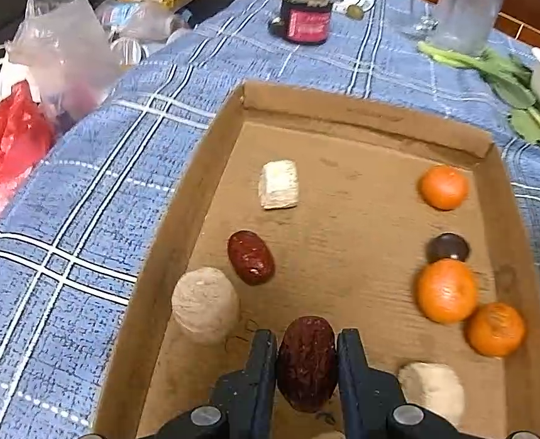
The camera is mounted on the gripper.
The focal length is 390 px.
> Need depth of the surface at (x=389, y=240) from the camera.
roughly 9.4in
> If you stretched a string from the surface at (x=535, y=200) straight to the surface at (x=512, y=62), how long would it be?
roughly 10.7in
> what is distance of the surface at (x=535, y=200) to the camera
roughly 11.0in
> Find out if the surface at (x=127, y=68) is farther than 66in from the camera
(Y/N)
N
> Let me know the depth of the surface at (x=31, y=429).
roughly 5.7in
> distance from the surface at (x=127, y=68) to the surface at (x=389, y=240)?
roughly 29.3in
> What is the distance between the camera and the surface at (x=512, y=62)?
roughly 16.9in
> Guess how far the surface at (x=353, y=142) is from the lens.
roughly 11.7in
